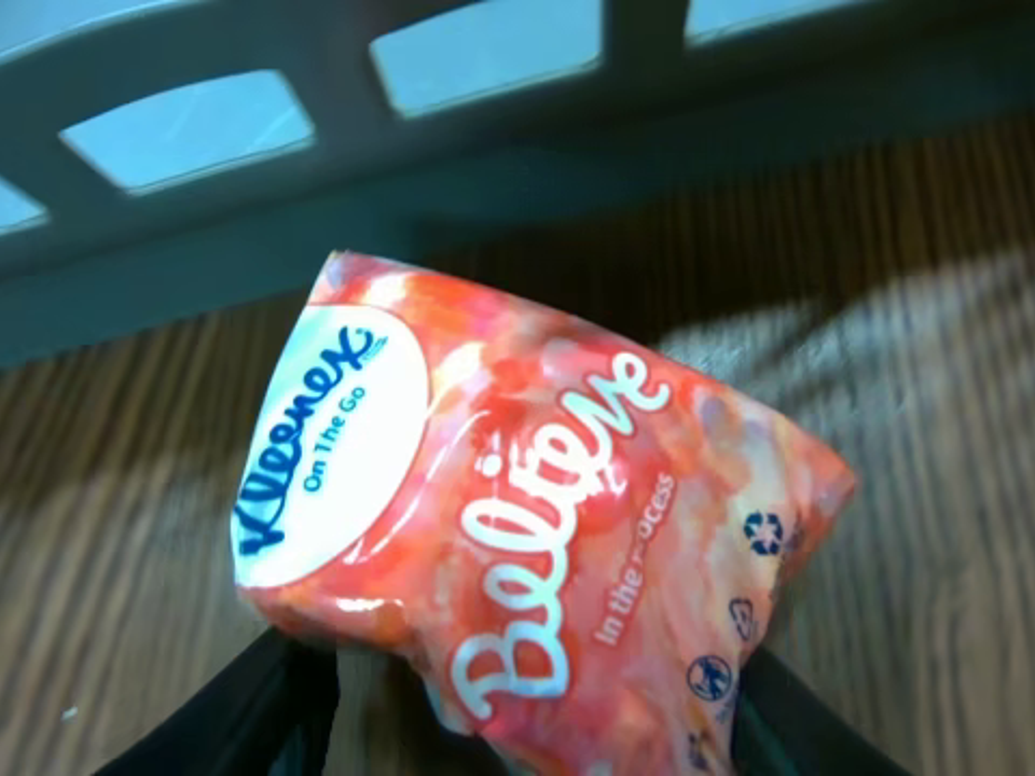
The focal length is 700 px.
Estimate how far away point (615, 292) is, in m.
0.127
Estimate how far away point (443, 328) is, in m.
0.077
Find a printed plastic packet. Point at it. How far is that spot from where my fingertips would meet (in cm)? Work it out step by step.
Where the fingertips would meet: pixel (503, 637), depth ≈ 9.5 cm
Printed plastic packet: pixel (531, 507), depth ≈ 6.9 cm
Forward = object depth - fingertip depth = 6.9 - 9.5 = -2.6 cm
Right of the fingertips ≈ 0.3 cm
Down from the fingertips ≈ -2.2 cm
Straight-line distance = sqrt(forward^2 + right^2 + down^2) = sqrt((-2.6)^2 + 0.3^2 + (-2.2)^2) = 3.4 cm
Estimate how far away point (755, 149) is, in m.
0.125
